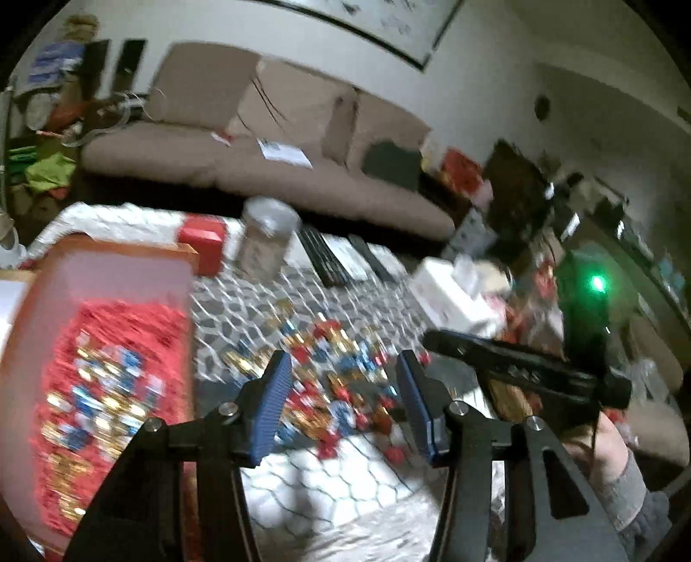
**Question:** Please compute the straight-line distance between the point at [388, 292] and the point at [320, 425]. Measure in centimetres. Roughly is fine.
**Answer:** Straight line: 34 cm.

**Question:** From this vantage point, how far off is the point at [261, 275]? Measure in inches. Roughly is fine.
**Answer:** The point at [261, 275] sits about 16 in away.

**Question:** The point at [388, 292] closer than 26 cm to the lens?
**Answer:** No.

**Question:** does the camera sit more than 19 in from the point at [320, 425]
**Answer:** No.

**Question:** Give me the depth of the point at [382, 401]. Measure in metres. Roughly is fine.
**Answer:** 0.33 m from the camera.

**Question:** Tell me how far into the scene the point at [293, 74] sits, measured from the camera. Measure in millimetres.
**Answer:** It's roughly 1044 mm from the lens.

